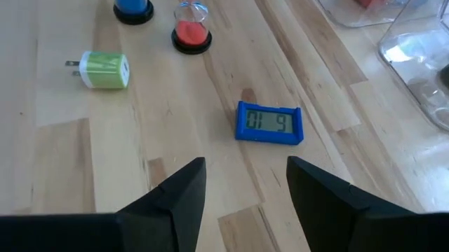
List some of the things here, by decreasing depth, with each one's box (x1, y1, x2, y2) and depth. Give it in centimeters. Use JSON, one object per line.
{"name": "clear plastic container", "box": [379, 0, 449, 130], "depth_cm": 31.0}
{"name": "red sand hourglass", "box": [172, 0, 212, 55], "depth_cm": 24.5}
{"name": "blue digital timer", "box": [235, 101, 304, 145], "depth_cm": 21.4}
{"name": "green USB wall charger", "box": [65, 51, 130, 89], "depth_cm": 20.1}

